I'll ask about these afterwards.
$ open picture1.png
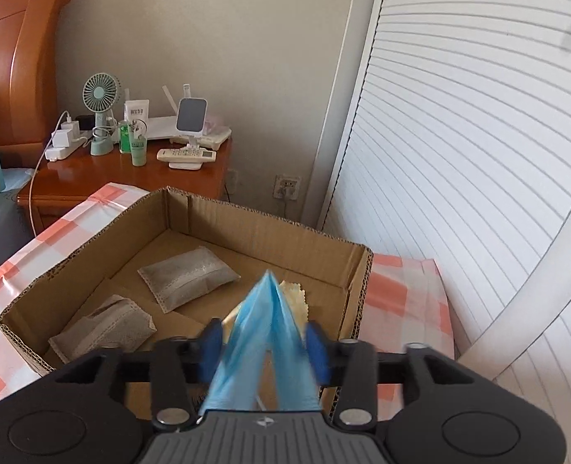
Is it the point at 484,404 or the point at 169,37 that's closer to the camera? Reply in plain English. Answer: In the comparison between the point at 484,404 and the point at 169,37, the closer to the camera is the point at 484,404.
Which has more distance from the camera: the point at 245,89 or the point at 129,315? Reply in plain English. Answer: Between the point at 129,315 and the point at 245,89, the object deeper in the scene is the point at 245,89.
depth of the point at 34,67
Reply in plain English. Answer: Judging by eye, the point at 34,67 is 0.503 m from the camera.
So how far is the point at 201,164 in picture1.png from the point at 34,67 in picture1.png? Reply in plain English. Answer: The Euclidean distance from the point at 201,164 in picture1.png to the point at 34,67 in picture1.png measures 0.547 m.
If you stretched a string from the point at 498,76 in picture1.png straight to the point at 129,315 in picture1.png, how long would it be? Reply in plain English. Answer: The direct distance between the point at 498,76 in picture1.png and the point at 129,315 in picture1.png works out to 0.514 m.
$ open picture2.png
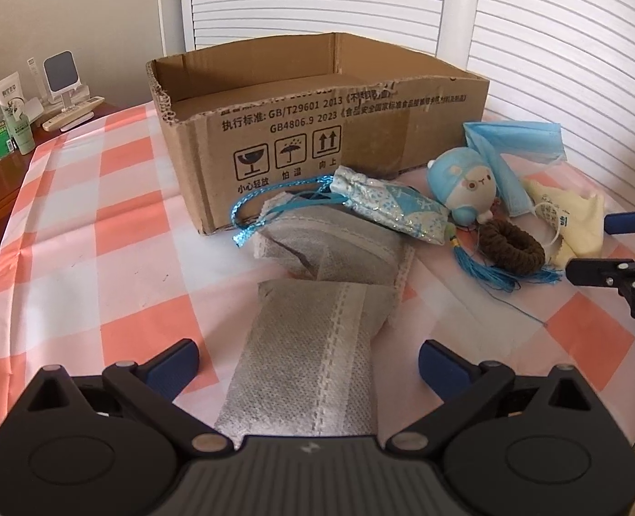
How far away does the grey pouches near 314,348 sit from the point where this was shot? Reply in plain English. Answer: In camera coordinates, the grey pouches near 314,348 have a depth of 0.133 m.
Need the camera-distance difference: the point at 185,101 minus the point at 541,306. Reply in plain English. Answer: The front-to-back separation from the point at 541,306 back to the point at 185,101 is 0.173 m.
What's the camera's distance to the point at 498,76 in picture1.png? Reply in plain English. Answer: Measured from the camera, the point at 498,76 in picture1.png is 0.301 m away.
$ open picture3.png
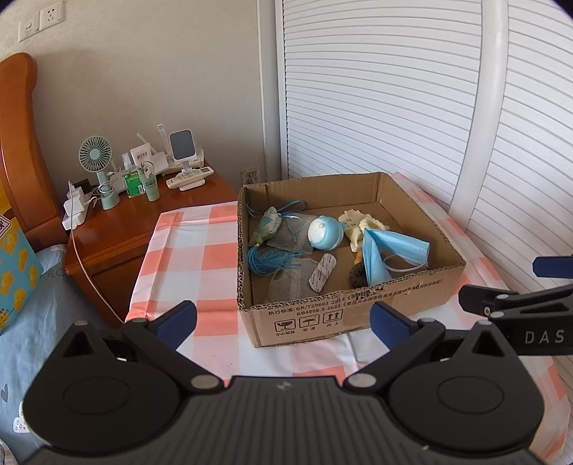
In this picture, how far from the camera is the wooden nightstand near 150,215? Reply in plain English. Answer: Measured from the camera, the wooden nightstand near 150,215 is 0.605 m away.
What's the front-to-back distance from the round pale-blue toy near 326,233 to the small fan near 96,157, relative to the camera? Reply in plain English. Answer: The small fan near 96,157 is more remote from the camera than the round pale-blue toy near 326,233 by 0.231 m.
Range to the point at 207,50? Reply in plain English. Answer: The camera is separated from the point at 207,50 by 0.721 m.
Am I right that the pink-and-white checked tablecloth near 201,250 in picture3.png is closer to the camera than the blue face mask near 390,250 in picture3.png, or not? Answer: No
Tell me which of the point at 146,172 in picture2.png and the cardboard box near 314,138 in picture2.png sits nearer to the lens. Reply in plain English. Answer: Out of the point at 146,172 in picture2.png and the cardboard box near 314,138 in picture2.png, closest to the camera is the cardboard box near 314,138 in picture2.png.
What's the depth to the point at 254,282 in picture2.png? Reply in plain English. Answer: The distance between the lens and the point at 254,282 in picture2.png is 0.183 m.
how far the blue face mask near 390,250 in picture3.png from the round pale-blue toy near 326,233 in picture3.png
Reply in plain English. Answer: In the real scene, the blue face mask near 390,250 in picture3.png and the round pale-blue toy near 326,233 in picture3.png are separated by 0.090 m, point to point.
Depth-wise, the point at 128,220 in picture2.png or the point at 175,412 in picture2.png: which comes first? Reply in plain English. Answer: Comparing the point at 128,220 in picture2.png with the point at 175,412 in picture2.png, the nearer to the camera is the point at 175,412 in picture2.png.
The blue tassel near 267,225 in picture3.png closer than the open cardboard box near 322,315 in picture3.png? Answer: No
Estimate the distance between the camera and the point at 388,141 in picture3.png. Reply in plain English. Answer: The z-distance from the camera to the point at 388,141 in picture3.png is 0.595 m.
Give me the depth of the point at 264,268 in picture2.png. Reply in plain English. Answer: The z-distance from the camera to the point at 264,268 in picture2.png is 0.189 m.
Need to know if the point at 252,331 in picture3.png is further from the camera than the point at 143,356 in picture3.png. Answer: Yes
